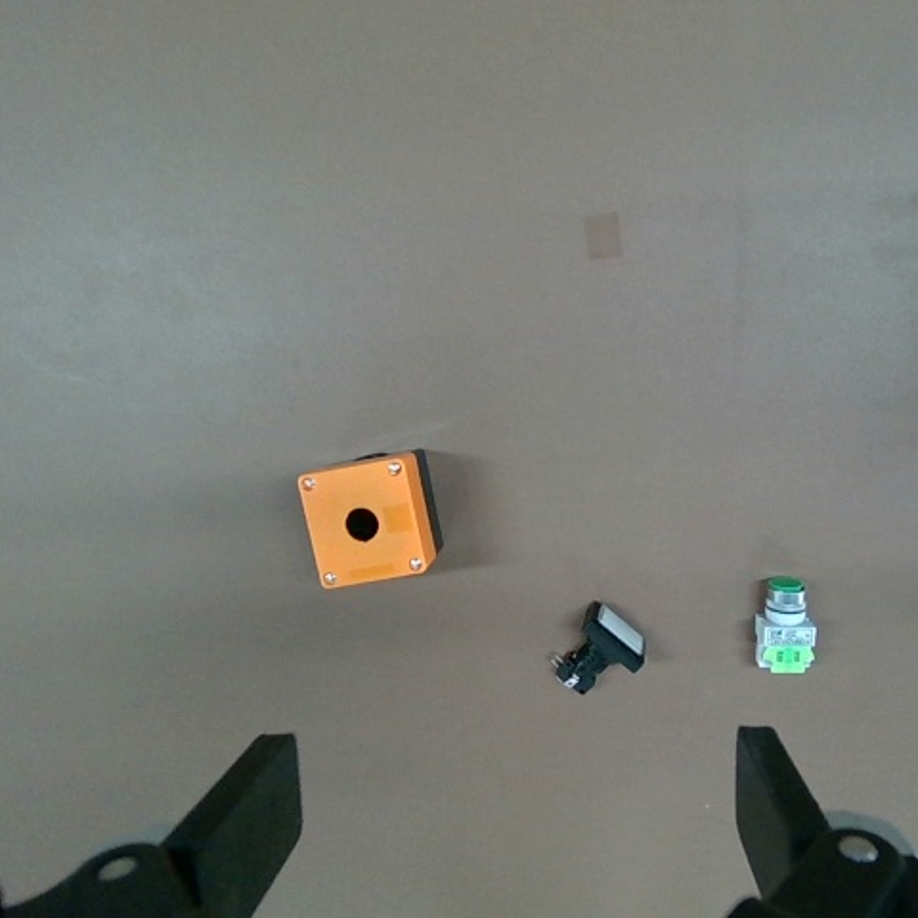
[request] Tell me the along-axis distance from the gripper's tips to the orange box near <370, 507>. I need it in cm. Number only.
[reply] 31.8
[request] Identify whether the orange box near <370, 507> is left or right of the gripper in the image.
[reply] left
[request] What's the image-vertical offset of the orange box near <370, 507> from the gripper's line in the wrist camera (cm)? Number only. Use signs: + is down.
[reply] -0.8
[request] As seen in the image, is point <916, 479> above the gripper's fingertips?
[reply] yes
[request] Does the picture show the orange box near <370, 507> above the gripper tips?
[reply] yes
